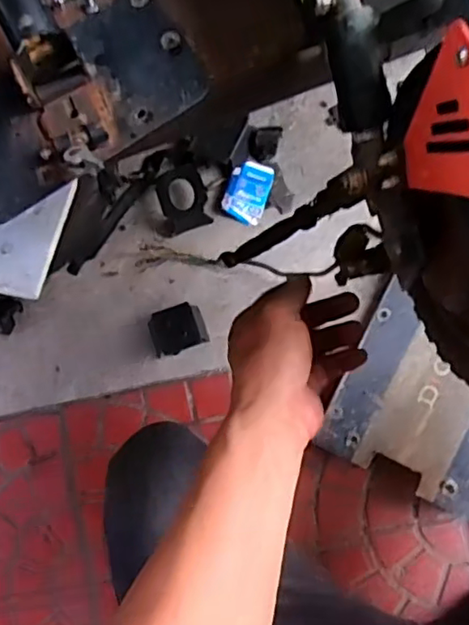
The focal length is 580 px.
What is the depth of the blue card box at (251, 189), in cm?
82.5
